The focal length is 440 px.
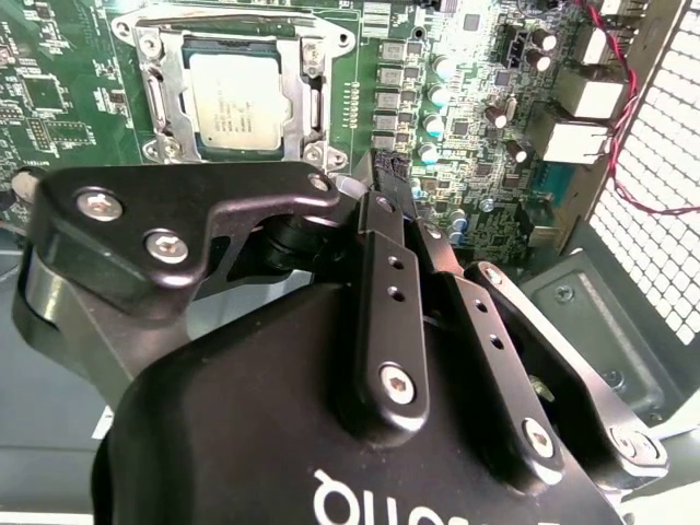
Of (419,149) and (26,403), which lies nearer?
(26,403)

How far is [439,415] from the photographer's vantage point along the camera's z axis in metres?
0.077

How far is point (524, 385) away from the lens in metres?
0.084

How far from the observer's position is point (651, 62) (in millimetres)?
161

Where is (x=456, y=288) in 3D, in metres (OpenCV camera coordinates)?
(0.026, 0.007, 0.104)

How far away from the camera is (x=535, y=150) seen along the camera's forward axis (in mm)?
199

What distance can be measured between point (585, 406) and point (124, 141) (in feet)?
0.734

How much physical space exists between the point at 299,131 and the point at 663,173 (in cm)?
14.8

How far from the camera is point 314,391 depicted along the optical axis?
0.069m

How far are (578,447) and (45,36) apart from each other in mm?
246

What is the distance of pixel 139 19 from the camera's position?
180mm

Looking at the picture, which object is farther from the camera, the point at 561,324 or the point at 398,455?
the point at 561,324

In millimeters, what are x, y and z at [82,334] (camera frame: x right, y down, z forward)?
(-44, 12, 71)

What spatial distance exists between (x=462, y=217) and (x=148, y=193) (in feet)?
0.600

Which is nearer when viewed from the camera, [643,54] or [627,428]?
[627,428]

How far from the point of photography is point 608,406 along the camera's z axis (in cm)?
9.6

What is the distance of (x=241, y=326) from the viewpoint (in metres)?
0.075

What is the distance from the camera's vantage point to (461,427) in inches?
3.02

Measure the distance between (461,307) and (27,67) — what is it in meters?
0.219

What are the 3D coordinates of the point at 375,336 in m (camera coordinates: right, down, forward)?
(0.005, 0.013, 0.075)

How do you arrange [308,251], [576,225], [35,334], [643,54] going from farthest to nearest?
[576,225] > [643,54] > [308,251] > [35,334]

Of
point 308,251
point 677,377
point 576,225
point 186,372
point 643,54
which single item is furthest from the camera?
point 576,225
